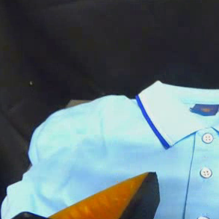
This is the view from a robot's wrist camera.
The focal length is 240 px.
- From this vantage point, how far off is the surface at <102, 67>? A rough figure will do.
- The camera is 0.80 metres from the surface at <102, 67>.
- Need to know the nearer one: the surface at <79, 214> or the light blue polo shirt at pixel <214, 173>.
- It looks like the surface at <79, 214> is nearer.
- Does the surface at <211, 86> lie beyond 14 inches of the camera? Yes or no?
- Yes
